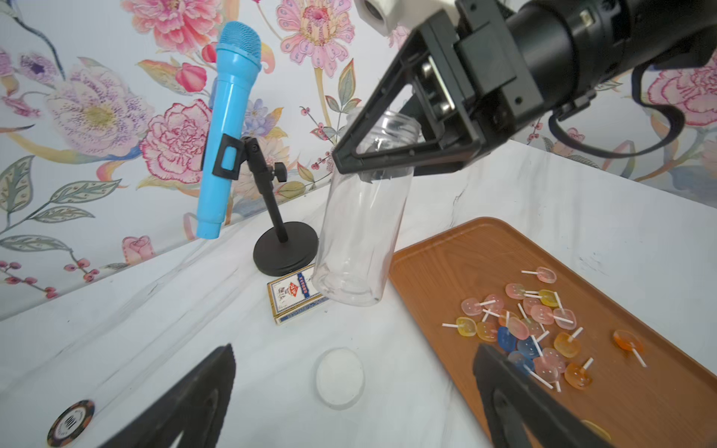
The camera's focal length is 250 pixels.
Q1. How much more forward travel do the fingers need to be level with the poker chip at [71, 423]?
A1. around 9.0 centimeters

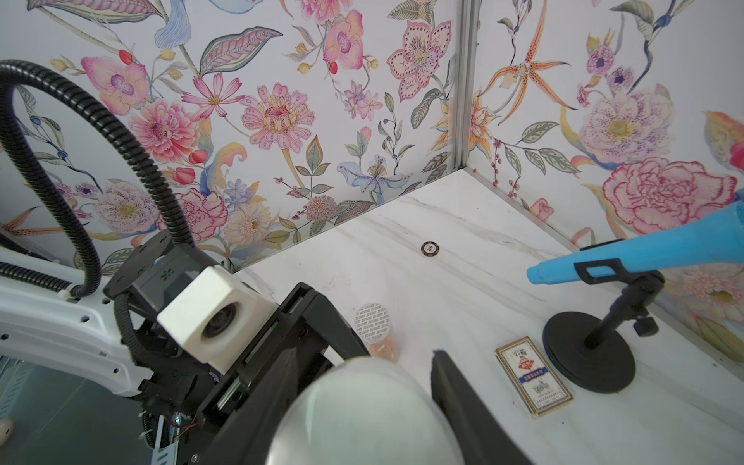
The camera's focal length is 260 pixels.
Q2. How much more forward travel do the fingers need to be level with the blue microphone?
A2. around 16.4 centimeters

